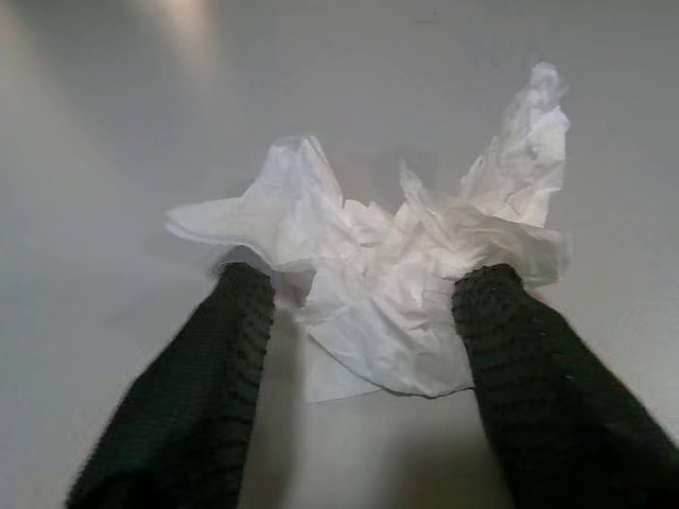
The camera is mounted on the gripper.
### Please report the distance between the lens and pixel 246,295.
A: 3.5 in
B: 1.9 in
A

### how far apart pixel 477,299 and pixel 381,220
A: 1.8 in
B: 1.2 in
B

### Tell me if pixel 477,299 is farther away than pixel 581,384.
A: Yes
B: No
A

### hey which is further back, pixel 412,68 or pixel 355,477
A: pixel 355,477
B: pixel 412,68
B

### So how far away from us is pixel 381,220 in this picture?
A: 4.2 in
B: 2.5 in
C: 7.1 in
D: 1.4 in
A

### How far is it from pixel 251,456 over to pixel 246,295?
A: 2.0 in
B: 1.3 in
B

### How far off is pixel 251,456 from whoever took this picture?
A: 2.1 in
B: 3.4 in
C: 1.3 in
B

